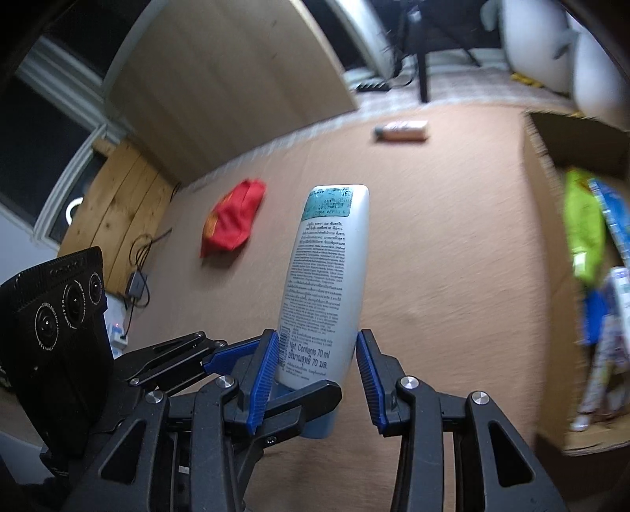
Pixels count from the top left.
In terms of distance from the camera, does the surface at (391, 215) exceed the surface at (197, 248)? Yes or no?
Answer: No
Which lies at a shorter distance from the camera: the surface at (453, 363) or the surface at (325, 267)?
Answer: The surface at (325, 267)
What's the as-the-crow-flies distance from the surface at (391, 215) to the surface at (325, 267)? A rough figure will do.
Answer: 145 mm
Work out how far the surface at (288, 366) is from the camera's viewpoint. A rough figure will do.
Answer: 113 mm
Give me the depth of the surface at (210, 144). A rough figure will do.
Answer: 477 mm
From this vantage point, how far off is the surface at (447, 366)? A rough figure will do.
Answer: 153 mm
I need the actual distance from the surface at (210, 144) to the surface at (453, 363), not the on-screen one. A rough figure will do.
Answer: 606 mm
